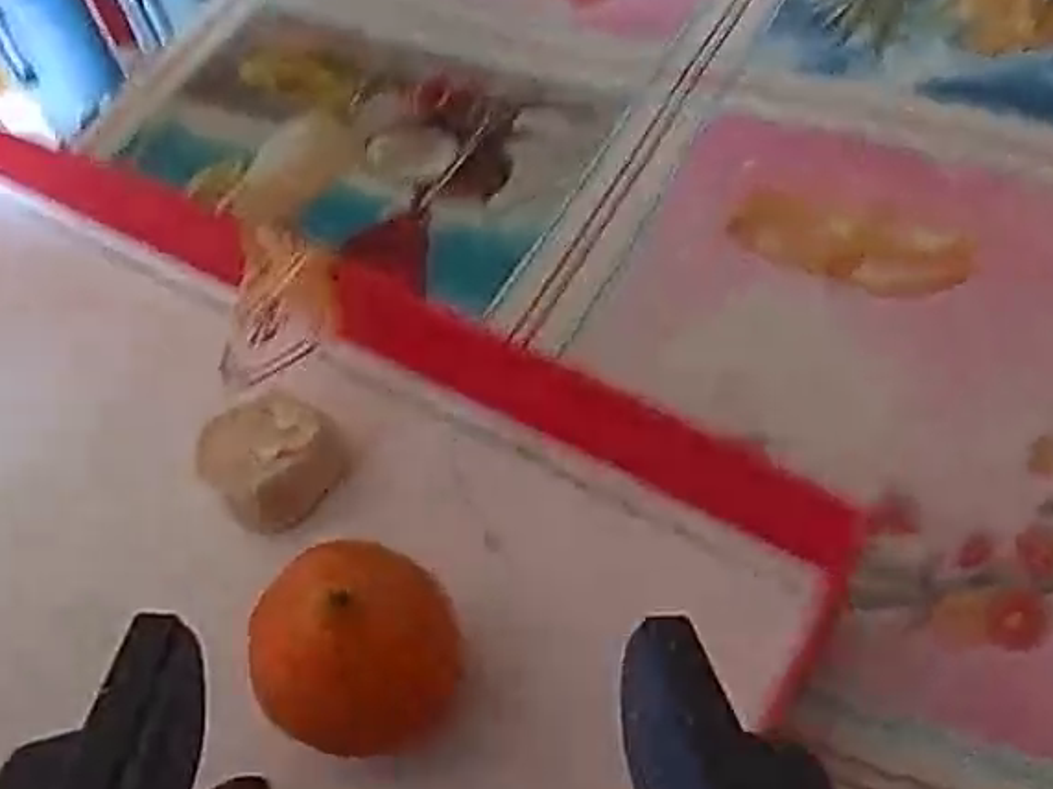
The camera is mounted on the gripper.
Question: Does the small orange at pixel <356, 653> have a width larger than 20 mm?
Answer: yep

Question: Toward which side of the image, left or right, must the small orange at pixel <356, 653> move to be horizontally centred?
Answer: right

